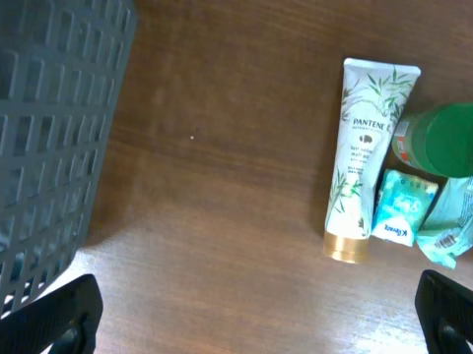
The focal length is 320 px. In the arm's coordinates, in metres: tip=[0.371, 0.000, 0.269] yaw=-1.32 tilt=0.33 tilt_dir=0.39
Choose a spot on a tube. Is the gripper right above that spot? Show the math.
Tube: pixel (379, 83)
Going straight down, the gripper lands at: (271, 175)
Offset right in the picture ≈ 0.109 m
Offset up in the picture ≈ 0.100 m
Picture right, in the arm's axes = (cos(yaw), sin(yaw)) = (cos(-1.32), sin(-1.32)) = (0.248, -0.969)
Picture up, in the arm's axes = (-sin(yaw), cos(yaw)) = (0.969, 0.248)
Move = offset right * picture right + offset up * picture up = 0.109 * (0.248, -0.969) + 0.100 * (0.969, 0.248) = (0.124, -0.081) m
Goal = tip + move = (0.371, 0.000) + (0.124, -0.081) = (0.495, -0.081) m
Distance to move = sqrt(0.124^2 + (-0.081)^2) = 0.148 m
Lined up (within 0.02 m)? 0.148 >= 0.02, so no
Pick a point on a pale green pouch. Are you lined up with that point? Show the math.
Pale green pouch: pixel (471, 200)
Going straight down, the gripper lands at: (271, 175)
Offset right in the picture ≈ 0.209 m
Offset up in the picture ≈ -0.018 m
Picture right, in the arm's axes = (cos(yaw), sin(yaw)) = (cos(-1.32), sin(-1.32)) = (0.248, -0.969)
Picture up, in the arm's axes = (-sin(yaw), cos(yaw)) = (0.969, 0.248)
Move = offset right * picture right + offset up * picture up = 0.209 * (0.248, -0.969) + (-0.018) * (0.969, 0.248) = (0.034, -0.207) m
Goal = tip + move = (0.371, 0.000) + (0.034, -0.207) = (0.405, -0.207) m
Distance to move = sqrt(0.034^2 + (-0.207)^2) = 0.210 m
Lined up (within 0.02 m)? 0.210 >= 0.02, so no
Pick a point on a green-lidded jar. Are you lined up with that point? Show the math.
Green-lidded jar: pixel (447, 138)
Going straight down, the gripper lands at: (271, 175)
Offset right in the picture ≈ 0.153 m
Offset up in the picture ≈ 0.045 m
Picture right, in the arm's axes = (cos(yaw), sin(yaw)) = (cos(-1.32), sin(-1.32)) = (0.248, -0.969)
Picture up, in the arm's axes = (-sin(yaw), cos(yaw)) = (0.969, 0.248)
Move = offset right * picture right + offset up * picture up = 0.153 * (0.248, -0.969) + 0.045 * (0.969, 0.248) = (0.082, -0.137) m
Goal = tip + move = (0.371, 0.000) + (0.082, -0.137) = (0.453, -0.137) m
Distance to move = sqrt(0.082^2 + (-0.137)^2) = 0.160 m
Lined up (within 0.02 m)? 0.160 >= 0.02, so no
